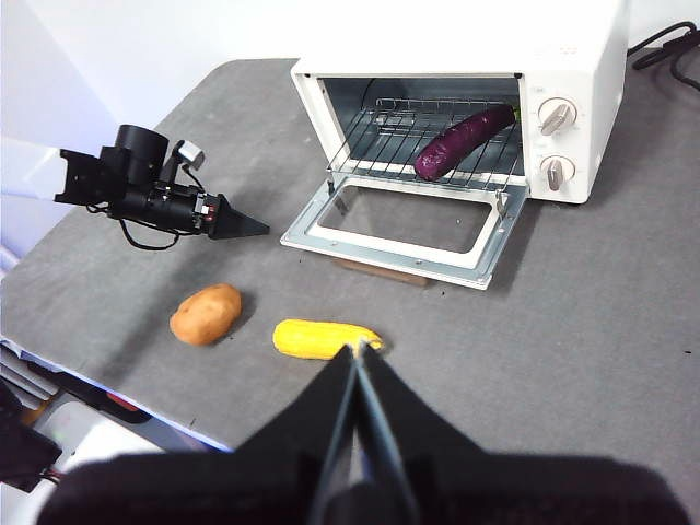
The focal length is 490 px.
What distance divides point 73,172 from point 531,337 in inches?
20.66

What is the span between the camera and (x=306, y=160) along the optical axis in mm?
833

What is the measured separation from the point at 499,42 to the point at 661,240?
0.280 meters

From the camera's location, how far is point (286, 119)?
93.0cm

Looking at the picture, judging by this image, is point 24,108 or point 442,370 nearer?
point 442,370

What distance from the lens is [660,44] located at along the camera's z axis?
744mm

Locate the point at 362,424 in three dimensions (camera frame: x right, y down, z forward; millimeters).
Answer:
(1, 37, 112)

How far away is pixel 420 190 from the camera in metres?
0.646

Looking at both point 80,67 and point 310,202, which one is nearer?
point 310,202

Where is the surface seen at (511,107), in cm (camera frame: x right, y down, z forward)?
(18.8, -19.0, 61.2)

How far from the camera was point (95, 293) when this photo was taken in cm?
76.9

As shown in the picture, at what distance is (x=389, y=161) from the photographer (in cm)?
71.8

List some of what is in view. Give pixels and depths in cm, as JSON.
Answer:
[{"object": "eggplant", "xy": [461, 141], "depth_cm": 57.4}]

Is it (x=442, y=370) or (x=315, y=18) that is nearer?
(x=442, y=370)

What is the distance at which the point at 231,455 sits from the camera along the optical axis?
57mm

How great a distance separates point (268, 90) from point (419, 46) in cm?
53.6

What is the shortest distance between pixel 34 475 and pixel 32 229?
116.8 cm

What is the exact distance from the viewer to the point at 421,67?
534mm
